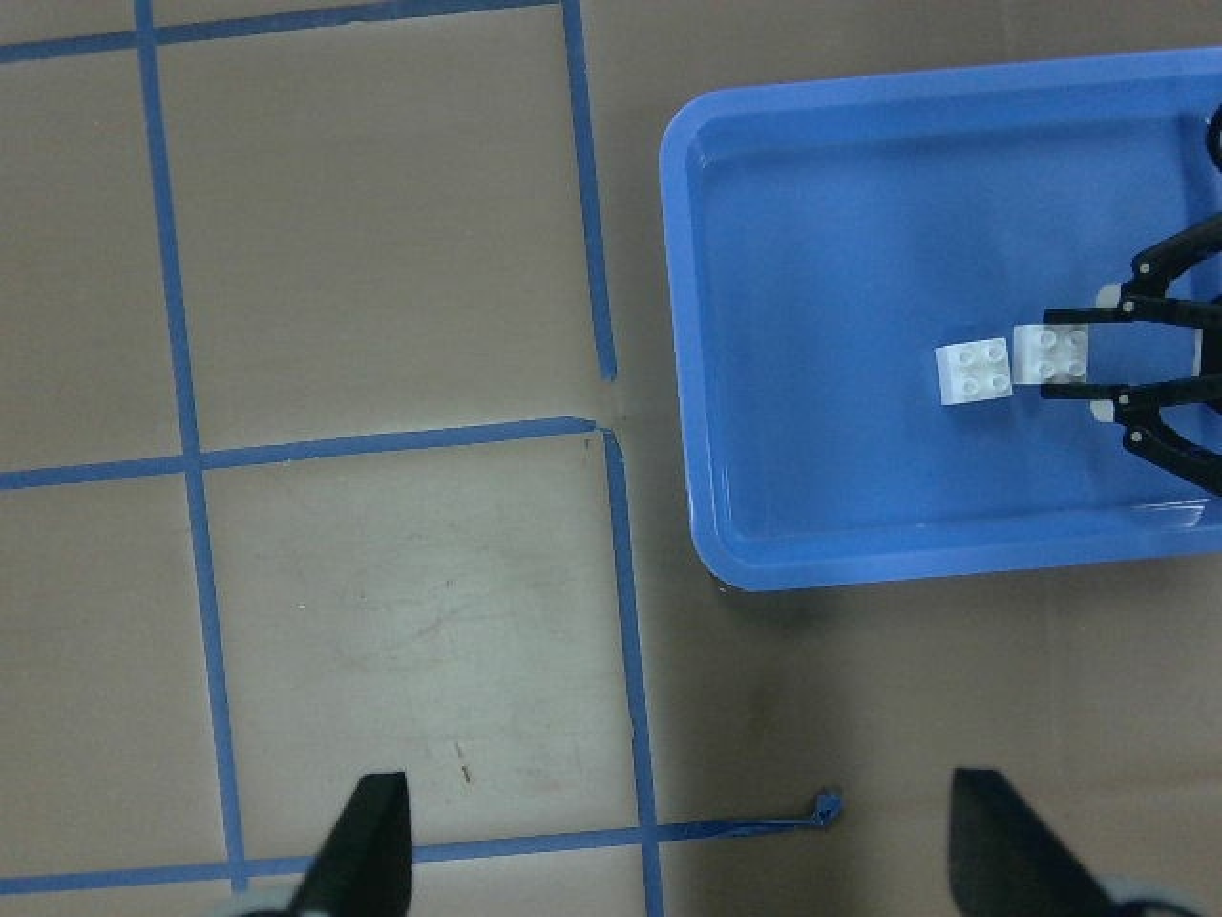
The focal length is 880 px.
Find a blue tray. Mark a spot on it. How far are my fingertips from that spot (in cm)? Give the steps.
Where the fingertips would meet: at (684, 779), depth ≈ 16.0 cm
Blue tray: at (860, 224), depth ≈ 49.7 cm
Ahead = object depth − fingertip depth = 49.7 − 16.0 = 33.7 cm
Right of the fingertips ≈ 12.4 cm
Down from the fingertips ≈ -18.9 cm
Total distance = √(ahead² + right² + down²) = √(33.7² + 12.4² + (-18.9)²) = 40.6 cm
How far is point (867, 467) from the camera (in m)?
0.50
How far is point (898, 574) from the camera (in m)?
0.47
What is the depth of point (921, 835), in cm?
51.1
